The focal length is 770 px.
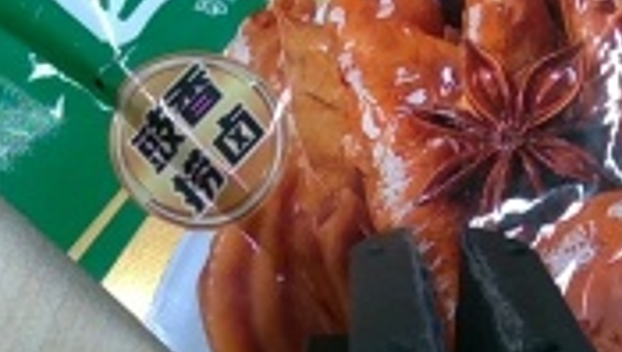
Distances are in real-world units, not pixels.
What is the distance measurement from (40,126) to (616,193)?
84 millimetres

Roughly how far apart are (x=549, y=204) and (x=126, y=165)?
0.061 m

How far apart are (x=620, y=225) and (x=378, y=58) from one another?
1.73 inches

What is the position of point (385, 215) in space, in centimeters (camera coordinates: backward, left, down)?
(-11.0, -1.1, 0.6)

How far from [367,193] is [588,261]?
0.033m

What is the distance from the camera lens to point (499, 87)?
11.7cm

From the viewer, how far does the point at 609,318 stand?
0.107 metres

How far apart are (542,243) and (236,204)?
44mm

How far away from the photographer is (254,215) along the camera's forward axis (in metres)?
0.111

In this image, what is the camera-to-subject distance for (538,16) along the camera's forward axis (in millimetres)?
122

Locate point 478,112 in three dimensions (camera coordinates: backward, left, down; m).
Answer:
(-0.116, -0.025, -0.010)

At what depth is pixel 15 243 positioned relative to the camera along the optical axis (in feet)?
0.385

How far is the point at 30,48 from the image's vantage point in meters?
0.117

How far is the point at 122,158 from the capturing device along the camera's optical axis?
0.371 feet

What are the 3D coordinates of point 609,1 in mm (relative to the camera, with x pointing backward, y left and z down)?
(-123, -48, -28)

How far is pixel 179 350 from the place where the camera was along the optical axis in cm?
10.9

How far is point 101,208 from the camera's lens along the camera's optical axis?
11.1 centimetres
